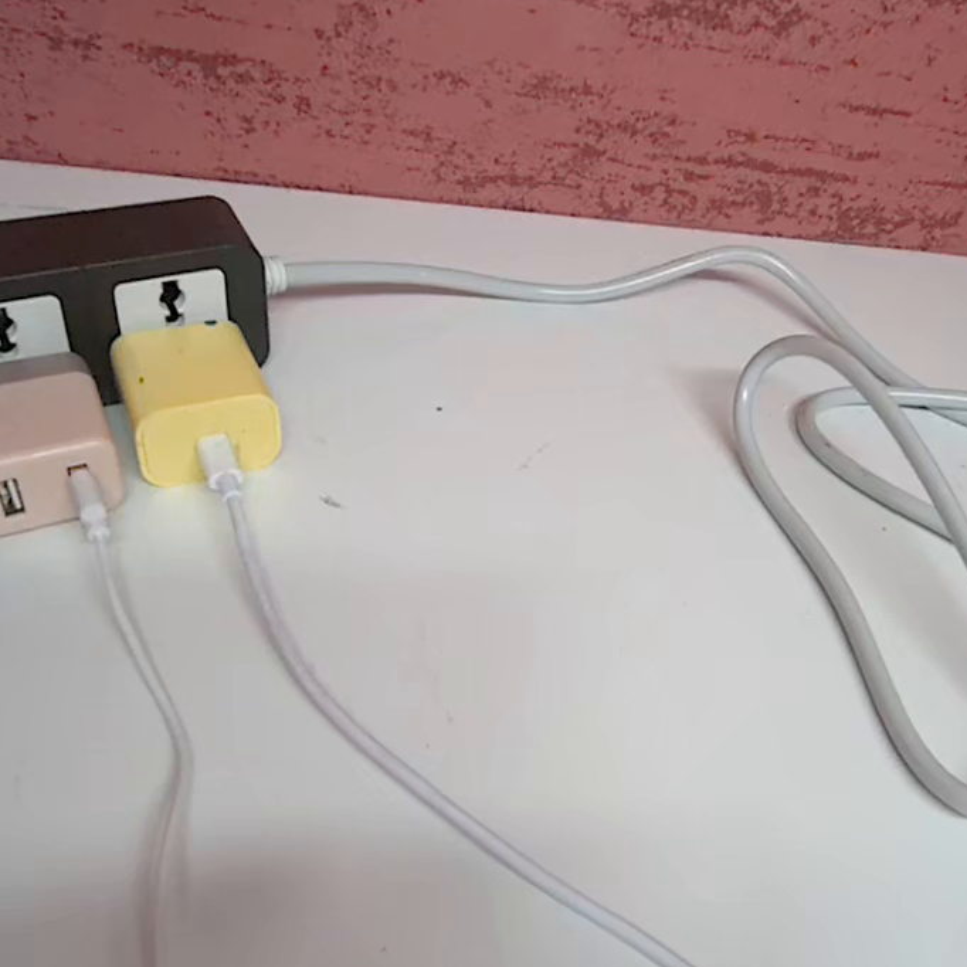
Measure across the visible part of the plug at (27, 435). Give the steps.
True span ≈ 4.9 cm
Opposite edges: (6, 362), (54, 524)
Span in pixels = √((54 − 6)² + (524 − 362)²) = 169 px
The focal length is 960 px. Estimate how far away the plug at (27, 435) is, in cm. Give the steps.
Distance from the camera = focal length × true span / span in pixels = 960 × 4.9 / 169 = 27.8 cm
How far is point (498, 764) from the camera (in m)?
0.248
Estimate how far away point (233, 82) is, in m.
0.408
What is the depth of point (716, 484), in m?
0.341
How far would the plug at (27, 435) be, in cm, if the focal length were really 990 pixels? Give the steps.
Distance from the camera = focal length × true span / span in pixels = 990 × 4.9 / 169 = 28.7 cm
